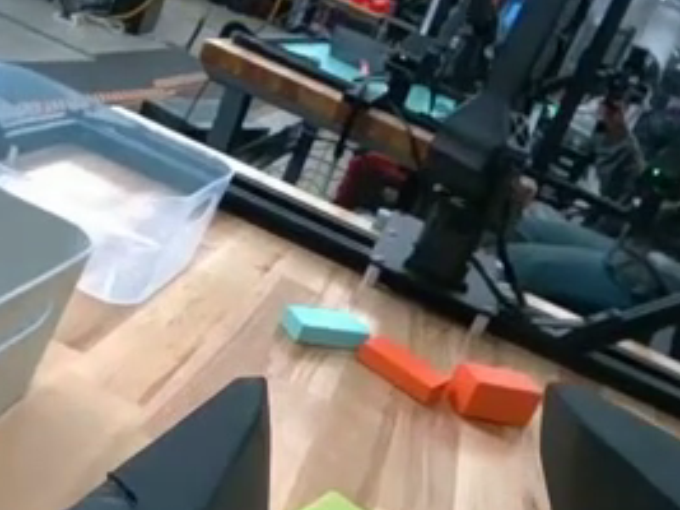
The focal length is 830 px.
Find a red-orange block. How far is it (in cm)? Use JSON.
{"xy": [385, 358], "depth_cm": 57.8}
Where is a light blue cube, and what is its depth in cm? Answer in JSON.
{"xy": [329, 327], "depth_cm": 57.7}
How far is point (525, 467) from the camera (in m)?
0.530
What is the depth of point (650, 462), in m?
0.081
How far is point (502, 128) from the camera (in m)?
0.696
